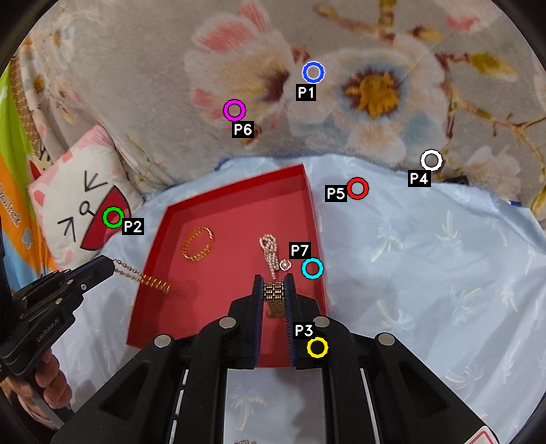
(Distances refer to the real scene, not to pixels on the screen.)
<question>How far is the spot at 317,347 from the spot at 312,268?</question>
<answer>Straight line: 180 millimeters.</answer>
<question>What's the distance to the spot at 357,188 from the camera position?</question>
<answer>Roughly 260 millimeters.</answer>
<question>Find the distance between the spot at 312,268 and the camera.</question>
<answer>The spot at 312,268 sits about 242 millimeters away.</answer>
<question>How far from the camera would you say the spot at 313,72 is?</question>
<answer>Maybe 194 millimeters.</answer>
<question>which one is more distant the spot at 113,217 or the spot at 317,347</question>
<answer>That's the spot at 113,217.</answer>
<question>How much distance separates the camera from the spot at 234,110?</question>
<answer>Its depth is about 272 millimeters.</answer>
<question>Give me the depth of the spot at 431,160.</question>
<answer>Approximately 234 millimeters.</answer>
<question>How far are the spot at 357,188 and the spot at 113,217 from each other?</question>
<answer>I get 559 millimeters.</answer>
